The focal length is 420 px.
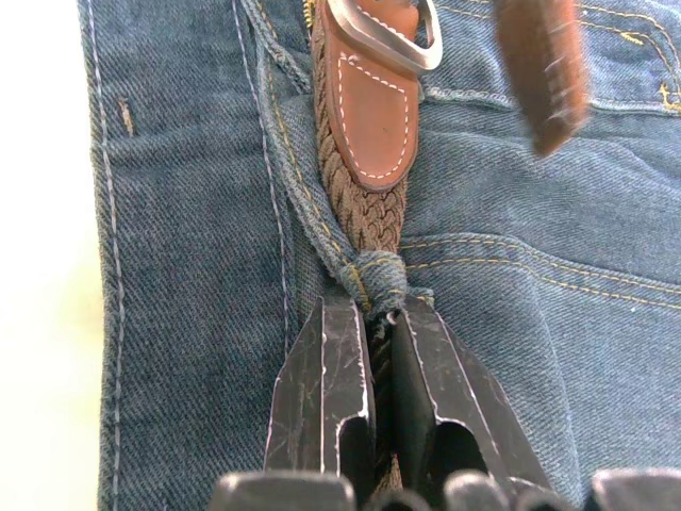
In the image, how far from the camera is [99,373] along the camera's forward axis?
3.34 inches

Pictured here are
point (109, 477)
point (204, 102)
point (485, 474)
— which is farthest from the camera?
point (204, 102)

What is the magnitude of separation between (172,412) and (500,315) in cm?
8.0

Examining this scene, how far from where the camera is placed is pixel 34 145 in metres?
0.095

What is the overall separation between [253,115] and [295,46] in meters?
0.025

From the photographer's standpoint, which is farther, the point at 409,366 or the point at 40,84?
the point at 40,84

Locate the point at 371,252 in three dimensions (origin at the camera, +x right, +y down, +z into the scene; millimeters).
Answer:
(7, 0, 89)

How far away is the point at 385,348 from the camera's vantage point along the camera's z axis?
80 mm

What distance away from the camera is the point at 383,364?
0.079 metres

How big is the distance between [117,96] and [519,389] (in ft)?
0.400

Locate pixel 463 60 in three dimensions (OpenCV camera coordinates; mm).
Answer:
(39, -61, 132)

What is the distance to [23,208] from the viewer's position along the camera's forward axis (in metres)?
0.091

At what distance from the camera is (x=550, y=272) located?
12.3cm

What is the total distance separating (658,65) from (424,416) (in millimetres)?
189

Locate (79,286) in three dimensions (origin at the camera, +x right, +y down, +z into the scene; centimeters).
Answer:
(-5.6, 0.8, 8.9)

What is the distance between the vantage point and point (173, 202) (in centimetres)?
9.7

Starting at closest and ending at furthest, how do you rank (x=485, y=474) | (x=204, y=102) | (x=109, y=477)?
(x=485, y=474) → (x=109, y=477) → (x=204, y=102)

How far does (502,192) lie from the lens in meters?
0.123

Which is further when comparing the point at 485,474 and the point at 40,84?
the point at 40,84

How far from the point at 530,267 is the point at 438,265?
0.094ft

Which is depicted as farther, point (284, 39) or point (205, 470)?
point (284, 39)

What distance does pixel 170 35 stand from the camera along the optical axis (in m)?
0.110

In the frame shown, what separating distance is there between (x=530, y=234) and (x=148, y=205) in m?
0.104
